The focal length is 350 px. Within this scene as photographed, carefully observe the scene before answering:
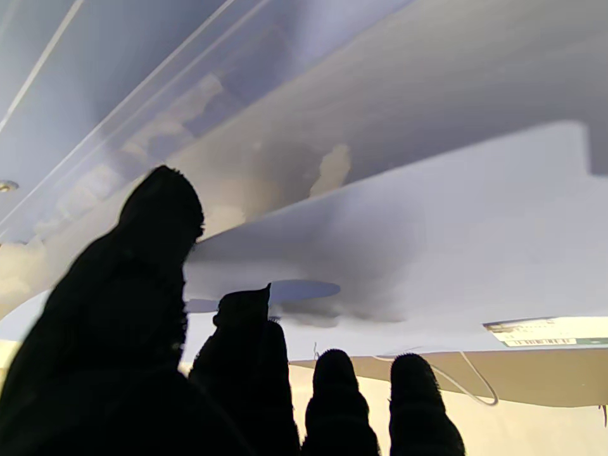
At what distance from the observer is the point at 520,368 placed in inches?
13.97

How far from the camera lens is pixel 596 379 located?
35.3cm

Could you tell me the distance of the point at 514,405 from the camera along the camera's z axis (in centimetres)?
50.1

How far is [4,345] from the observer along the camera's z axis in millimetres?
395

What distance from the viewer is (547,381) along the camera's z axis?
387 mm

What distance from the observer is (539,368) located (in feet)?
1.114
